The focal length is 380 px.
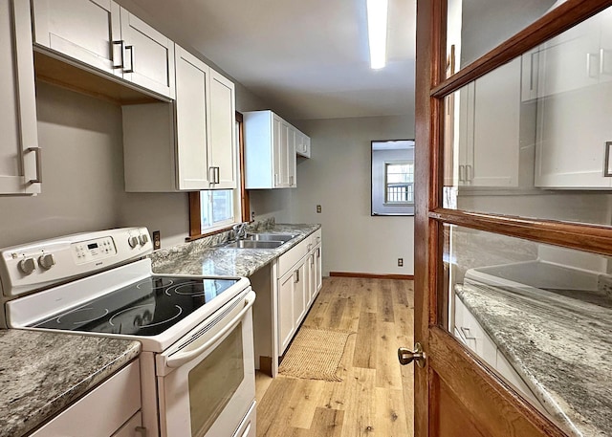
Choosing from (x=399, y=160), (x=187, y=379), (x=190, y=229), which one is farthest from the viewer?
(x=399, y=160)

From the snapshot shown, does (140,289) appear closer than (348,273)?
Yes

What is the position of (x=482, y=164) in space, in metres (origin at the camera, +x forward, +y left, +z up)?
(0.85, -0.40, 0.12)

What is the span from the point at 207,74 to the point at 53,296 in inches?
60.2

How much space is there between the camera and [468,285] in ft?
3.29

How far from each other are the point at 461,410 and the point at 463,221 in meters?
0.41

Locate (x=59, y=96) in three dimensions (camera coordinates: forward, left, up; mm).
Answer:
(1639, 1072, 533)

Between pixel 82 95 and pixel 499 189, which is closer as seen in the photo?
pixel 499 189

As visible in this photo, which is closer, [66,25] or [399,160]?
[66,25]

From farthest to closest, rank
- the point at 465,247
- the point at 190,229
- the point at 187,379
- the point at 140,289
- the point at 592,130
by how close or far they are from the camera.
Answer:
the point at 190,229 > the point at 140,289 > the point at 187,379 > the point at 465,247 > the point at 592,130

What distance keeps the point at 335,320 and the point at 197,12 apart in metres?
2.87

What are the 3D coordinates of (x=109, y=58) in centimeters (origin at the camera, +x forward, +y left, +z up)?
(147, 77, 62)

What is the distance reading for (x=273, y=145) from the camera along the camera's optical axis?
3711 mm

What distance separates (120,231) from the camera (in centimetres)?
176

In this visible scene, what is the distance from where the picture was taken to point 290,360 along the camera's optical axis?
2912 mm

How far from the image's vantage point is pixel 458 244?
94 cm

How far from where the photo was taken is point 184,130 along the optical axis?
2.00 metres

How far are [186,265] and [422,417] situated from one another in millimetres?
1661

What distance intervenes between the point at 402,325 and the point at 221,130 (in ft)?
8.12

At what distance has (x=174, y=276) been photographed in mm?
1950

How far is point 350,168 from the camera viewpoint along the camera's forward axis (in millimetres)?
5414

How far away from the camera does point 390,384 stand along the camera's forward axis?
2.56 meters

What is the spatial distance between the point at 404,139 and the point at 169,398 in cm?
473
